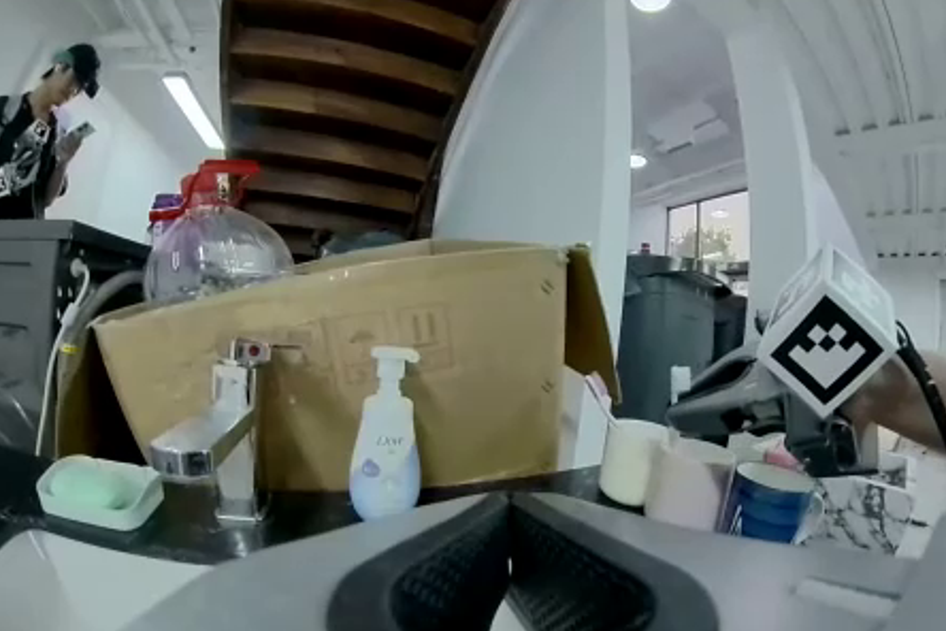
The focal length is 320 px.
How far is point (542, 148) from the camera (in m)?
0.998
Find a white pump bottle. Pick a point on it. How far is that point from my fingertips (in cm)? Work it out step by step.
Where the fingertips would meet: pixel (528, 486), depth: about 11.0 cm
White pump bottle: pixel (386, 450), depth: about 26.8 cm
Forward = object depth - fingertip depth = 26.8 - 11.0 = 15.8 cm
Right of the fingertips: about -11.4 cm
Down from the fingertips: about 4.6 cm
Total distance = sqrt(forward^2 + right^2 + down^2) = sqrt(15.8^2 + (-11.4)^2 + 4.6^2) = 20.0 cm
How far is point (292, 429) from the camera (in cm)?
29.1
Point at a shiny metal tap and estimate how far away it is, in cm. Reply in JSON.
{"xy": [218, 427], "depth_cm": 17.3}
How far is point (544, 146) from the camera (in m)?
0.992
